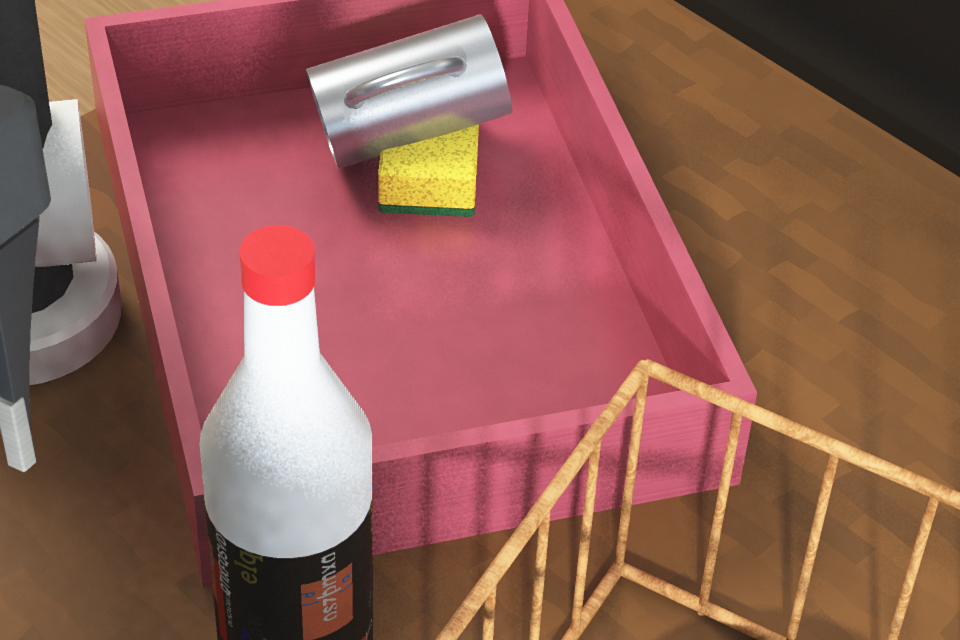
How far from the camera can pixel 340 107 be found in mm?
1267

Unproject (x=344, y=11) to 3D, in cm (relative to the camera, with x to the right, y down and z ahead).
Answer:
(-8.7, -19.9, 134.7)

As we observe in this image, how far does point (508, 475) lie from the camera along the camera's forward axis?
3.601ft

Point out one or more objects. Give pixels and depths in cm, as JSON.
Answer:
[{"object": "bottle", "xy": [287, 467], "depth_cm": 89.0}]

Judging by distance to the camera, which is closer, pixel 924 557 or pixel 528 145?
pixel 924 557

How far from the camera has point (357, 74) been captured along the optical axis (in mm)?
1273

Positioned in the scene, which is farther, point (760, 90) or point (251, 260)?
point (760, 90)

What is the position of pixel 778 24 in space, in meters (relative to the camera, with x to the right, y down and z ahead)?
(0.209, -0.207, 1.461)

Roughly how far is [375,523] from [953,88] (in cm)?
52.3

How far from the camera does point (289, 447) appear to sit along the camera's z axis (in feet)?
2.908

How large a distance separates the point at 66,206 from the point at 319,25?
288 millimetres

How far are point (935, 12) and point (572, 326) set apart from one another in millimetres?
332

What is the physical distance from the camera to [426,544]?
3.676 feet

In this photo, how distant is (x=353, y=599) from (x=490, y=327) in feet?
0.985

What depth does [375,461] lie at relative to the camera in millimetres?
1062

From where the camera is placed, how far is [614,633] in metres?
1.084

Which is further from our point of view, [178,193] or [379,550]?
[178,193]

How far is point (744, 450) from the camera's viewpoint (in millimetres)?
1137
